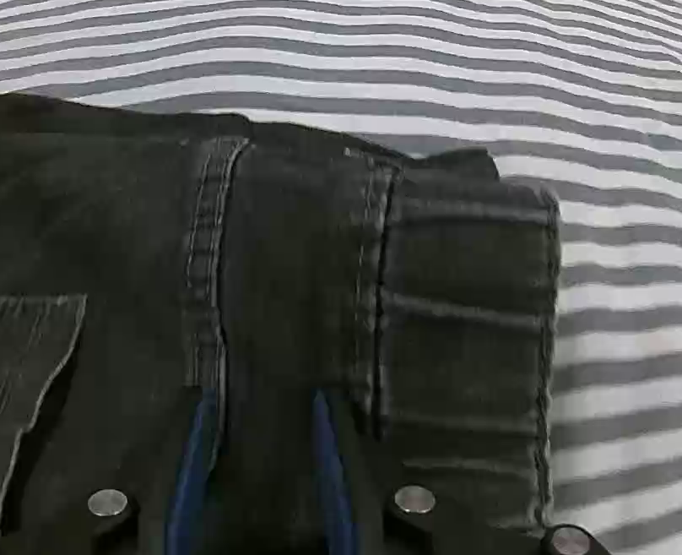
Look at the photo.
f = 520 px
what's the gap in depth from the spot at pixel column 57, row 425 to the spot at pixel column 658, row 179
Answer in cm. 8.4
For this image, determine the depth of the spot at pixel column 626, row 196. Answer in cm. 19.1
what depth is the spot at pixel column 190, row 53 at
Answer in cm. 21.1
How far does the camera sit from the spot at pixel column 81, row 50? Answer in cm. 21.3
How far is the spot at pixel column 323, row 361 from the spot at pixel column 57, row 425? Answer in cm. 7.0
